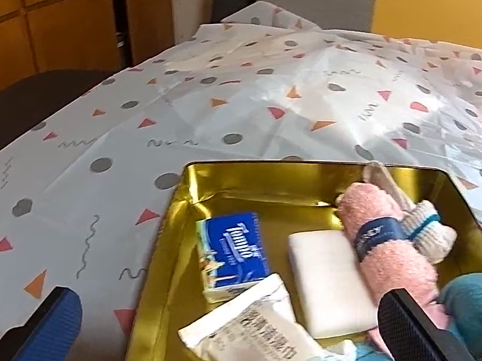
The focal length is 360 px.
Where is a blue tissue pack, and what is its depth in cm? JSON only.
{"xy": [232, 258], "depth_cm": 28.1}
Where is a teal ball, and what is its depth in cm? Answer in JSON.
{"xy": [476, 307], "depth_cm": 18.9}
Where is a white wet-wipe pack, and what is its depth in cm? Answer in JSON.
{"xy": [261, 354], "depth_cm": 20.8}
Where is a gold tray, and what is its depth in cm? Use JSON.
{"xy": [145, 360], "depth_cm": 22.5}
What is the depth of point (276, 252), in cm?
32.1
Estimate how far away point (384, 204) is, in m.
0.289
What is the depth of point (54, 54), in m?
0.969
